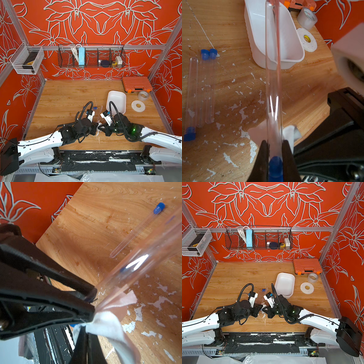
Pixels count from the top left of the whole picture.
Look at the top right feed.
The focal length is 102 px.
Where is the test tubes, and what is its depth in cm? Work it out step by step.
Pixel: (192, 97)
Edges: (189, 141), (195, 57)
Apparent size = √((195 − 189)² + (141 − 57)²) = 84 px
True size ≈ 16.4 cm
Depth = focal length × true size / apparent size = 102 × 16.4 / 84 = 19.9 cm
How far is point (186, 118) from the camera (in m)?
0.19
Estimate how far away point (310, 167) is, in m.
0.10
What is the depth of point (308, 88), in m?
0.36
